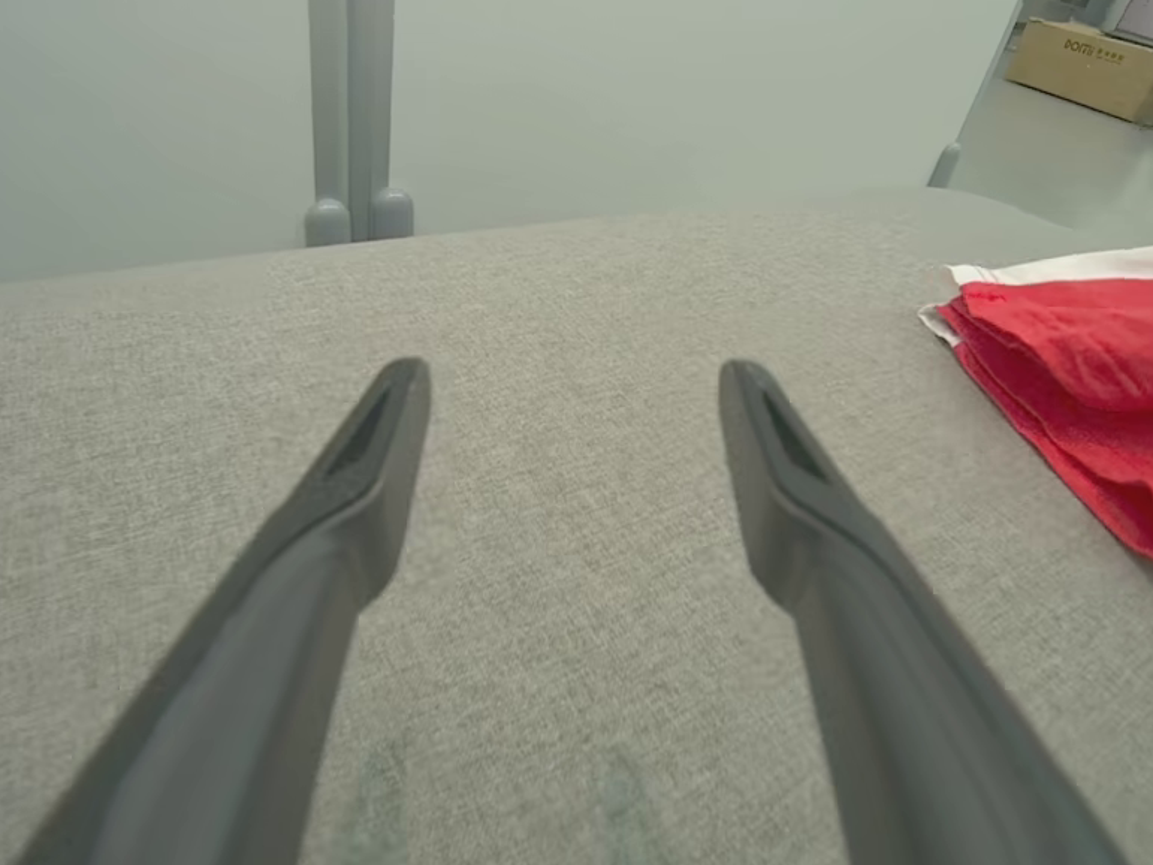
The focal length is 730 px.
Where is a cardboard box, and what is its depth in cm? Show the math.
Pixel: (1119, 77)
Edge pixels: (1091, 106), (1111, 37)
Size in the image = √((1111 - 1091)² + (106 - 37)²) = 72 px
Real size ≈ 25.4 cm
Distance = focal length · real size / size in the image = 730 · 25.4 / 72 = 257.5 cm
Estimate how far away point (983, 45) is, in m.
1.013
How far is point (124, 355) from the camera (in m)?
0.224
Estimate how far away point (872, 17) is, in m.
0.851
